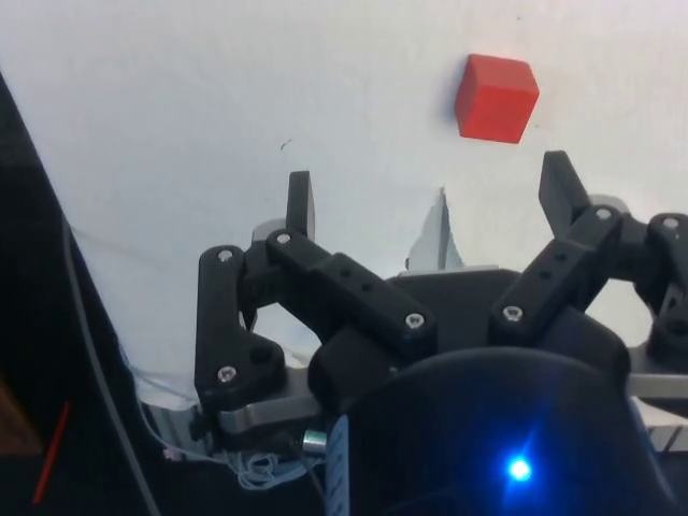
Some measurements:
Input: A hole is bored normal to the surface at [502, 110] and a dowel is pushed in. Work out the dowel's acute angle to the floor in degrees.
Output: 89 deg.
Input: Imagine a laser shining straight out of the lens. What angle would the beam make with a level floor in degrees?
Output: 47 deg.
